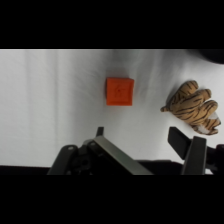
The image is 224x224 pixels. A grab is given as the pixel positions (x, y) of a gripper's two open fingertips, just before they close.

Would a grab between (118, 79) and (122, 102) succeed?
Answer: No

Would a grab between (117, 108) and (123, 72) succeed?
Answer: Yes

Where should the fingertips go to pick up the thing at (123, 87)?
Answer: [[101, 90], [134, 92]]

